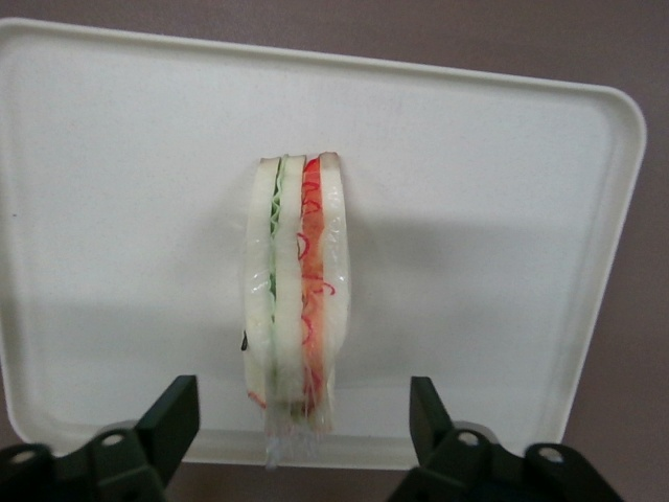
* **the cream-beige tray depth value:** 23.7 cm
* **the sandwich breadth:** 4.7 cm
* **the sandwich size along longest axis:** 14.2 cm
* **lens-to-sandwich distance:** 18.3 cm
